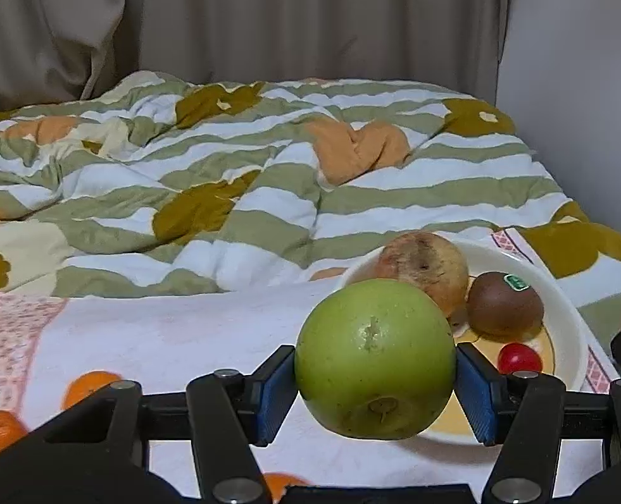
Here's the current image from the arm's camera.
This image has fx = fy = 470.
> Is the spot at <171, 224> less than 40 centimetres away from where the picture was taken?
no
> What's the range from the camera to the spot at <508, 242>? Give it in centimetres. Answer in a sentence.
The spot at <508, 242> lies at roughly 46.3 centimetres from the camera.
> Give me the depth of the spot at <617, 63>. Give it in centimetres. Answer in a sentence.
The spot at <617, 63> sits 78.8 centimetres from the camera.
> I need to know which of the spot at <526, 430> and the spot at <563, 116> is farther from the camera. Answer in a sentence.
As for the spot at <526, 430> and the spot at <563, 116>, the farther away is the spot at <563, 116>.
> Camera-wise, the spot at <275, 53> or the spot at <545, 436>, which is closer? Answer in a sentence.
Depth-wise, of the spot at <275, 53> and the spot at <545, 436>, the nearer is the spot at <545, 436>.
> Measure the spot at <617, 63> to the spot at <275, 53>, straight line. Give it in centimetres. Answer in a sentence.
Going straight from the spot at <617, 63> to the spot at <275, 53> covers 97.5 centimetres.
> Give me the direct distance from the spot at <526, 430> to the spot at <563, 116>. Give it in centimetres. Answer in a sentence.
From the spot at <526, 430> to the spot at <563, 116> it is 117.6 centimetres.
> Could you tell me how far apart the spot at <171, 224> and the spot at <508, 242> really are? Give it in centimetres. Answer in a sentence.
distance from the spot at <171, 224> to the spot at <508, 242> is roughly 53.9 centimetres
